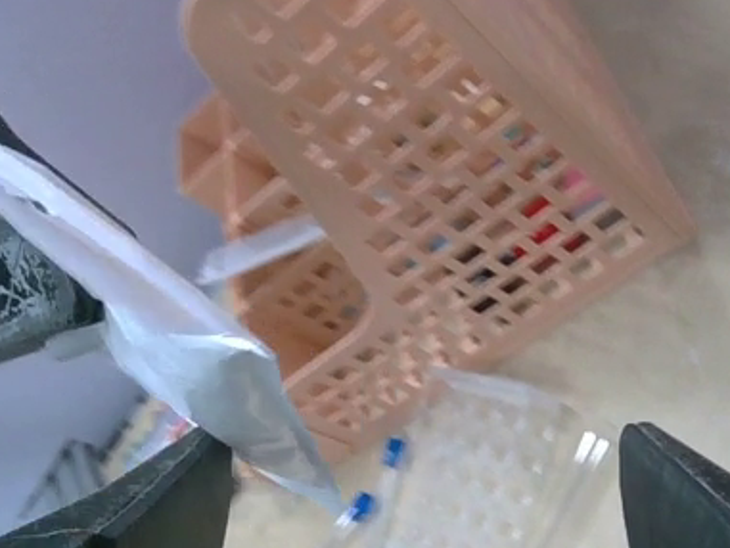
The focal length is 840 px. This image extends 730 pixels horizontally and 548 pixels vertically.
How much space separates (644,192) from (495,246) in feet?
0.26

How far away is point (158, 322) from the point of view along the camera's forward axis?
0.12m

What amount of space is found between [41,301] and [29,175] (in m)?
0.02

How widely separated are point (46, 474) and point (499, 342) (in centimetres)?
53.6

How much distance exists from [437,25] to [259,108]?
0.249 ft

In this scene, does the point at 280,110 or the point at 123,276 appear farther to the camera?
the point at 280,110

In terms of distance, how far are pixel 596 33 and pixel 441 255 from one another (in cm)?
23.3

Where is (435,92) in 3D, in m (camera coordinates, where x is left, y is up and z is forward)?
(-0.029, 0.072, 0.343)

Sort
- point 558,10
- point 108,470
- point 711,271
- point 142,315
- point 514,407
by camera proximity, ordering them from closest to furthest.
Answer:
1. point 142,315
2. point 711,271
3. point 514,407
4. point 558,10
5. point 108,470

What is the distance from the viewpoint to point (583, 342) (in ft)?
1.50

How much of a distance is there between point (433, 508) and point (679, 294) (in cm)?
18.7

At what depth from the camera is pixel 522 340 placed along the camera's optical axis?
1.577 feet

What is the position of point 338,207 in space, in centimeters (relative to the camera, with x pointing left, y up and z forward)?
(1.1, 2.9, 38.4)

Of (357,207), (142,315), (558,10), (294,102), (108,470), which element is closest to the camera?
(142,315)

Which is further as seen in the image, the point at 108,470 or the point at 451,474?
the point at 108,470

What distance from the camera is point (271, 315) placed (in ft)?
1.82

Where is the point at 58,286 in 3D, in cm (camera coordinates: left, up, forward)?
(4.5, -0.2, 12.6)

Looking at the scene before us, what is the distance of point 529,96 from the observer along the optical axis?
1.159ft

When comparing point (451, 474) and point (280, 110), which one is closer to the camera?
point (280, 110)

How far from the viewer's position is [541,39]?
1.312 ft

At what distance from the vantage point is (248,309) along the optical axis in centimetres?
54.5

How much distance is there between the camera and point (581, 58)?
1.527ft

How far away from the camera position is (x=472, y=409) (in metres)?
0.49
